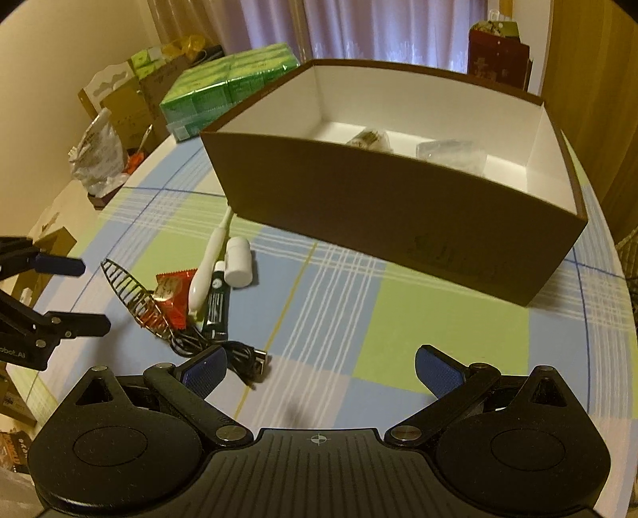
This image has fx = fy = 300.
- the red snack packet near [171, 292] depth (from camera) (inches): 10.1
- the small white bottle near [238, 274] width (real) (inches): 1.0
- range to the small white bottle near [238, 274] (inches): 10.6
